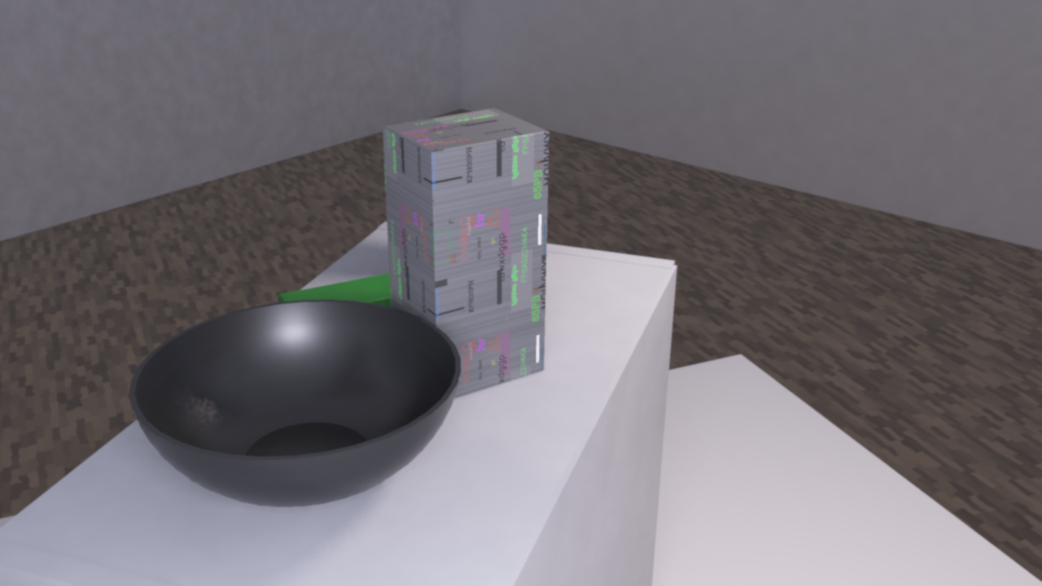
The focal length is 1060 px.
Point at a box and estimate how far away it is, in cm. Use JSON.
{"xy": [471, 237], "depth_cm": 63.0}
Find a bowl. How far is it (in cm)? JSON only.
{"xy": [296, 399], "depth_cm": 64.7}
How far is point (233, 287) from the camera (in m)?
3.412
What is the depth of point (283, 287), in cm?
341.6
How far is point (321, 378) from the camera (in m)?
0.654
